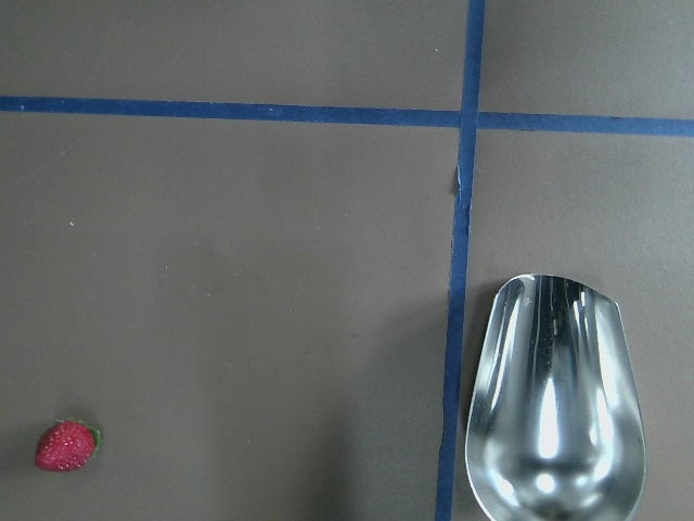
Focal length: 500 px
### distance camera the spot at pixel <620, 23>
Give it in inches. Use a full sentence.
The spot at pixel <620, 23> has a depth from the camera of 11.8 inches.

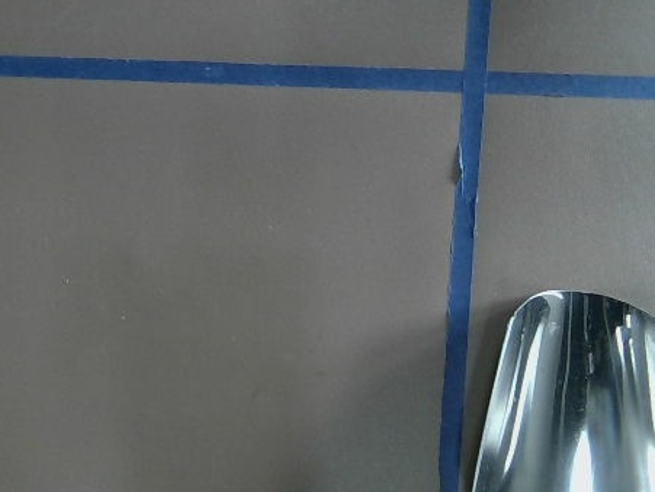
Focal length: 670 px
### distance camera the spot at pixel <571, 201>
Give it in inches. Use a full sentence.
The spot at pixel <571, 201> has a depth from the camera of 12.2 inches.

